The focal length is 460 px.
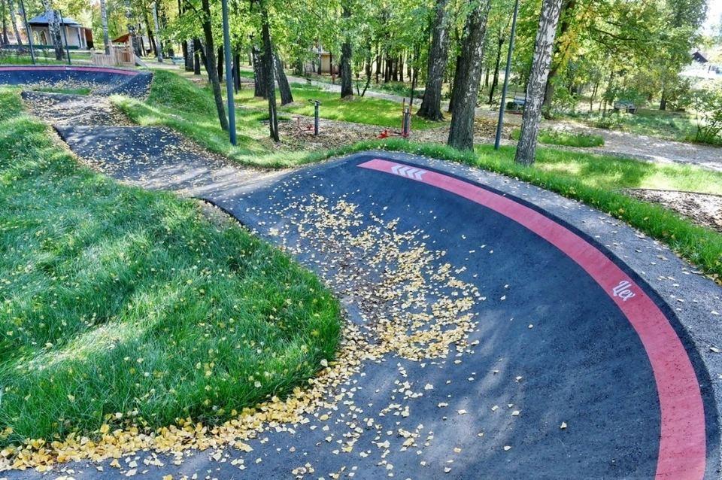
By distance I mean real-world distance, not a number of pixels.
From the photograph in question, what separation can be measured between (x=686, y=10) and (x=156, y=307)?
4544cm

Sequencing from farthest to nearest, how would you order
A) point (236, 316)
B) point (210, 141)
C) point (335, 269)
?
1. point (210, 141)
2. point (335, 269)
3. point (236, 316)

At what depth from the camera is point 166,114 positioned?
17.1 m

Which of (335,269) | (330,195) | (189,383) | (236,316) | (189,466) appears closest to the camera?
(189,466)

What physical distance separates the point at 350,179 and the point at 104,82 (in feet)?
68.8

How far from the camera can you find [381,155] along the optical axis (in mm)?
10781

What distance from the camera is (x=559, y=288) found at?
212 inches

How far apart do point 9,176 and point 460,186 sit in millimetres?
9197

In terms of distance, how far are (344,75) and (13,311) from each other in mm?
22433

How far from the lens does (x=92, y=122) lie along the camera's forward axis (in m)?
14.8

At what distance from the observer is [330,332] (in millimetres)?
5559

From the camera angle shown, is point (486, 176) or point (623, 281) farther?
point (486, 176)

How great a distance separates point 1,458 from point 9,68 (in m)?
28.0

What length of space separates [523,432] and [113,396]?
3637 mm

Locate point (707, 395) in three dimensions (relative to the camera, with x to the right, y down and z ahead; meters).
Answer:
(2.38, 1.07, 3.18)

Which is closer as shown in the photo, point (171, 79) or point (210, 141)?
point (210, 141)

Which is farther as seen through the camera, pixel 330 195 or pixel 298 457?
pixel 330 195

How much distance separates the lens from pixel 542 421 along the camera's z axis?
383 cm

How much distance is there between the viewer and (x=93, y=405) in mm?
4141

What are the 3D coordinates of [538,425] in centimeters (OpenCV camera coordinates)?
(146, 152, 382)

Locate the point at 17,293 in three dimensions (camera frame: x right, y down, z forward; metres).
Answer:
(-4.31, 0.67, 5.82)

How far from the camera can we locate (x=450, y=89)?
29562 millimetres

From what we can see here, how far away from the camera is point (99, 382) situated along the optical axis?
4.36 metres
